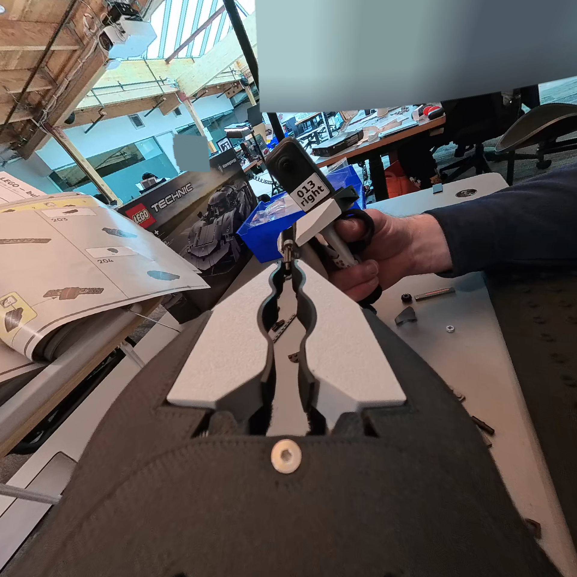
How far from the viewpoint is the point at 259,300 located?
0.326 feet

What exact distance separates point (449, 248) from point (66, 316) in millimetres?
385

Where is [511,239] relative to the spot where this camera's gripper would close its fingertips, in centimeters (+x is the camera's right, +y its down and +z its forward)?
(23.9, -3.7, 10.8)

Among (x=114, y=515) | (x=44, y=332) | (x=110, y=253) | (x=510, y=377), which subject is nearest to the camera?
(x=114, y=515)

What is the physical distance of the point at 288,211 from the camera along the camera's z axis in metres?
0.549

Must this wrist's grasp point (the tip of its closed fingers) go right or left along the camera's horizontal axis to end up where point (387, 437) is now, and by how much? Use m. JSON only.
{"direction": "right", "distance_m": 0.023}

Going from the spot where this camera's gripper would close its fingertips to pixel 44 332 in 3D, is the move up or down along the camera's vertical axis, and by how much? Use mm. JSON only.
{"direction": "down", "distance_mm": 51}

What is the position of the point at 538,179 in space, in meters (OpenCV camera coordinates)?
(0.272, -0.119, 0.263)

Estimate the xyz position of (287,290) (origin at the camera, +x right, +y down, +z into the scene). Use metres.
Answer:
(-0.002, 0.005, 0.488)

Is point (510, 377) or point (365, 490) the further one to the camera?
point (510, 377)

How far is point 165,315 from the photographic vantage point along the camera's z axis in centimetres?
63.2

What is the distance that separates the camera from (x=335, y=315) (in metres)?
0.092

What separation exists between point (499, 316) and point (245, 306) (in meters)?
0.298

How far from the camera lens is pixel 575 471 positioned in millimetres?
157

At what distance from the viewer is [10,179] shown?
0.344 metres

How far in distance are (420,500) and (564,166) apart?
399 millimetres

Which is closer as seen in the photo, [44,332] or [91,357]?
[44,332]

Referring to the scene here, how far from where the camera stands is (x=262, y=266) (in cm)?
62.4

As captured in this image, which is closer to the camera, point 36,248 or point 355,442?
point 355,442

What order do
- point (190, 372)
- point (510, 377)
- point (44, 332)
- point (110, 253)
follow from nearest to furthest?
point (190, 372) → point (44, 332) → point (510, 377) → point (110, 253)

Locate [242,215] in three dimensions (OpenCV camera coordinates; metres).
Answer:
(-0.128, -0.206, 0.679)

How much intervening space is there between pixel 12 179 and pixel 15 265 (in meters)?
0.219

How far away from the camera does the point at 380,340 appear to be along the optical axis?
0.266 feet

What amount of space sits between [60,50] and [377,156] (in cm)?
588.1

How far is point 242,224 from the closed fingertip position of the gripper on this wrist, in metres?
0.561

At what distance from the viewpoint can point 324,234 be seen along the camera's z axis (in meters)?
0.188

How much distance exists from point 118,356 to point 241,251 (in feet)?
3.218
